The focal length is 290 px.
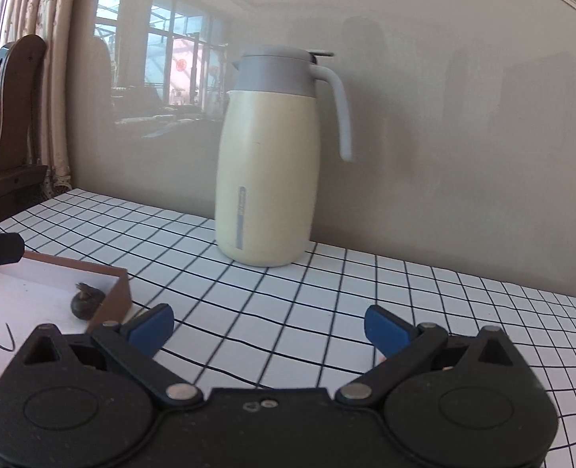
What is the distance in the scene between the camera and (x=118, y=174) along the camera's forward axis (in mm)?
561

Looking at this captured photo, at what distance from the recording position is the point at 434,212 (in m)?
0.428

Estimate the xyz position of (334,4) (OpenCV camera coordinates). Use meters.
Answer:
(0.077, -0.348, 0.347)

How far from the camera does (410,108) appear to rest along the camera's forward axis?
383mm

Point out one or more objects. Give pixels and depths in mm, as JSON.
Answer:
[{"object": "box", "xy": [116, 293], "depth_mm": 238}]

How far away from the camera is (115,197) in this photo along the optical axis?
585 mm

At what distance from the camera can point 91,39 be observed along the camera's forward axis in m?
0.455

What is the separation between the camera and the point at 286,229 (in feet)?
1.199

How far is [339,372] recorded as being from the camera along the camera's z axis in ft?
0.790

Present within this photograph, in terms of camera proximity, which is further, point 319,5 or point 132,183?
point 132,183

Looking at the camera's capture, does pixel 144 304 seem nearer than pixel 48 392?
No

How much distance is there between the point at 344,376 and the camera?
0.775ft

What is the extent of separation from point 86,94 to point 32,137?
0.612ft

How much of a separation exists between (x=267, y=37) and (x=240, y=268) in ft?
1.168

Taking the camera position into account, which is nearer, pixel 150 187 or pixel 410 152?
pixel 410 152

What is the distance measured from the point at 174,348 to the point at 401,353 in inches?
8.91

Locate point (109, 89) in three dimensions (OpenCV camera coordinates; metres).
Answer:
(-0.375, -0.312, 0.493)

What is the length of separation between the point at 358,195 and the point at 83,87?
2.121 feet
